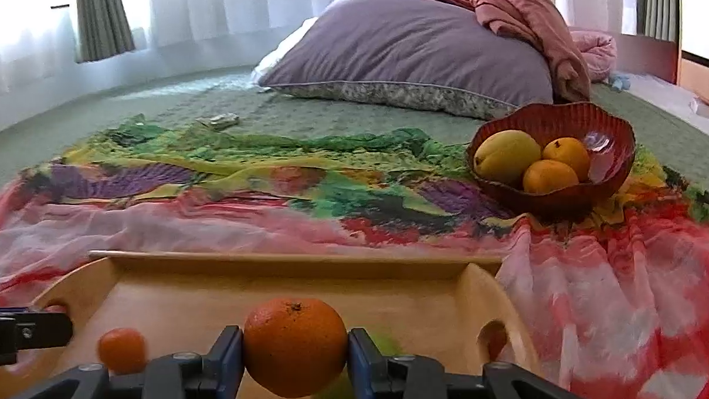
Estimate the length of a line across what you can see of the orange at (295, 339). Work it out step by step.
Actual size: about 2.9 cm
Edge pixels: (295, 298), (295, 397)
Size in the image = 397 - 298 = 99 px
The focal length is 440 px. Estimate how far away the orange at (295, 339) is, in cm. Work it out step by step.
Depth = focal length * actual size / size in the image = 440 * 2.9 / 99 = 12.9 cm
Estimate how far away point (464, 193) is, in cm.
45.9
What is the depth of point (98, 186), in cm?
61.3
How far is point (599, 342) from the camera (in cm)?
25.3
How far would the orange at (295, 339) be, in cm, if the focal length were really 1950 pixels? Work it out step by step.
Depth = focal length * actual size / size in the image = 1950 * 2.9 / 99 = 57.1 cm
